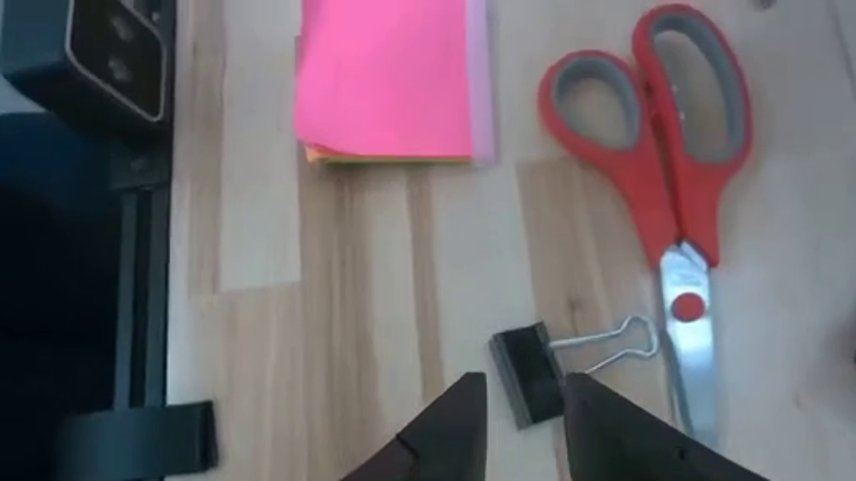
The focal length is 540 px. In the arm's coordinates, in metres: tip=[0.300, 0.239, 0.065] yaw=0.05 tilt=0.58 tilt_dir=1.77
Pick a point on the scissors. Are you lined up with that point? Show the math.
Scissors: pixel (668, 175)
Spot straight below the gripper: (529, 402)
Error right in the picture: about 0.054 m
Error up in the picture: about 0.084 m
Picture right, in the arm's axes = (cos(yaw), sin(yaw)) = (cos(0.05), sin(0.05)) = (0.999, 0.050)
Picture up, in the arm's axes = (-sin(yaw), cos(yaw)) = (-0.050, 0.999)
Move = error right * picture right + error up * picture up = 0.054 * (0.999, 0.050) + 0.084 * (-0.050, 0.999) = (0.050, 0.087) m
Target = tip + move = (0.300, 0.239) + (0.050, 0.087) = (0.350, 0.326) m
Distance to move = sqrt(0.050^2 + 0.087^2) = 0.100 m
Lined up (within 0.02 m)? 0.100 >= 0.02, so no
